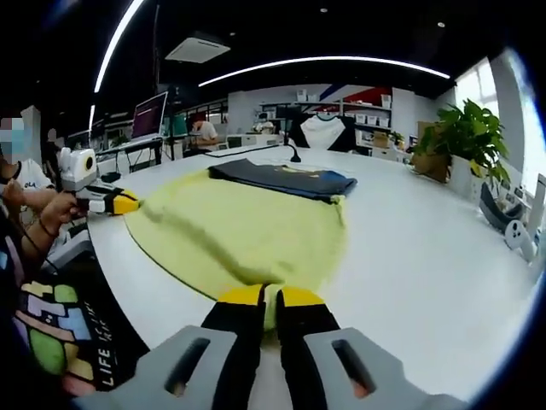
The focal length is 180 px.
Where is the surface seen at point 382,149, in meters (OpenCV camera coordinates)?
(1.747, -0.850, 2.323)

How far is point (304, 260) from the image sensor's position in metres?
0.150

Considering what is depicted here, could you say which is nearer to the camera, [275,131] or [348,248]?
[348,248]

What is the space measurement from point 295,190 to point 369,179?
25.6cm

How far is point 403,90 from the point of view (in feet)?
10.384

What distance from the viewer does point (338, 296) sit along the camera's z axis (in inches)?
4.49

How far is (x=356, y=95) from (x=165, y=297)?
5.685 meters

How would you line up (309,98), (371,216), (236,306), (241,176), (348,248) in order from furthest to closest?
(309,98) → (241,176) → (371,216) → (348,248) → (236,306)

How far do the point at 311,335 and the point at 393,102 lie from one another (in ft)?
18.077

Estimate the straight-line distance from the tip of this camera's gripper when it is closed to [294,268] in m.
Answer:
0.015

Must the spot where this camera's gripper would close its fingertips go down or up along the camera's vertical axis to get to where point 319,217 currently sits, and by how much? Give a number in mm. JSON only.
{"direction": "up", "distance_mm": 39}

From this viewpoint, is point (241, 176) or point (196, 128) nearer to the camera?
point (241, 176)

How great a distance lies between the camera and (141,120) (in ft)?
2.525

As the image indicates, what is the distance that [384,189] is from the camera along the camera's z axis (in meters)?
0.357

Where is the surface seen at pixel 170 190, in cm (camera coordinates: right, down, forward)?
(-18.7, -2.5, 29.8)

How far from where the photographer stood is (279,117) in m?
3.883

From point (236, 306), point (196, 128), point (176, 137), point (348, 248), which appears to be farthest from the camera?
point (196, 128)

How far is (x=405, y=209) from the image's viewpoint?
9.96 inches

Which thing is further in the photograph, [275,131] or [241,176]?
[275,131]

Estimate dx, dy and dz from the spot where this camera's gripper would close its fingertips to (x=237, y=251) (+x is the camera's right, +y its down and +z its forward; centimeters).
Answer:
(-4.0, -1.4, 2.4)

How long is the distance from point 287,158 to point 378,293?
2.035ft

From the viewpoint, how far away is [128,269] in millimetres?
126

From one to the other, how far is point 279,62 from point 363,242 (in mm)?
4440

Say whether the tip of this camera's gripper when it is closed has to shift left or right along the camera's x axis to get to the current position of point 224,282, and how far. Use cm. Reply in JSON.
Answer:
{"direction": "left", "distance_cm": 4.7}

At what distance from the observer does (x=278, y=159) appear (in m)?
0.661

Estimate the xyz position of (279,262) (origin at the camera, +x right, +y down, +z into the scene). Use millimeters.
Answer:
(7, 48, 144)

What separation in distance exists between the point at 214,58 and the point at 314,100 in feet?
10.421
